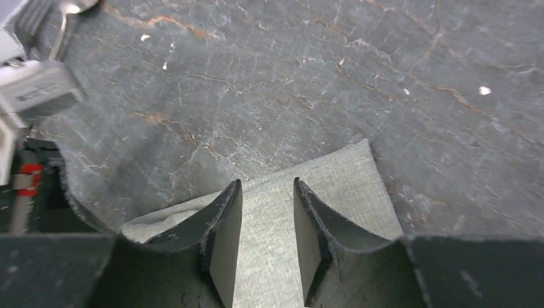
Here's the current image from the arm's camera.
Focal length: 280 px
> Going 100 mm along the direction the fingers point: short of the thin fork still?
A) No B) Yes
B) Yes
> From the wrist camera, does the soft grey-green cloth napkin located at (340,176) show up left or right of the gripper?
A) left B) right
B) right
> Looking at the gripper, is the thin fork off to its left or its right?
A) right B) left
B) left
